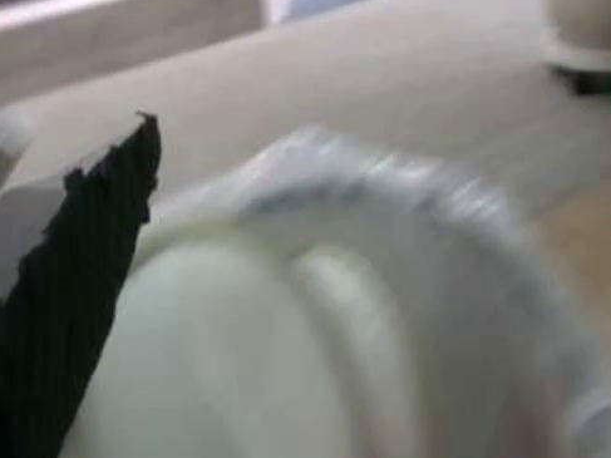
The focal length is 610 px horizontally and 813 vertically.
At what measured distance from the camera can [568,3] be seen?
1.447m

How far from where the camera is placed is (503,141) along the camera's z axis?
4.423ft

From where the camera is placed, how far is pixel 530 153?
1269 millimetres

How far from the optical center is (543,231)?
1.007 metres

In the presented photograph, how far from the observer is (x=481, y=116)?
1.509 meters
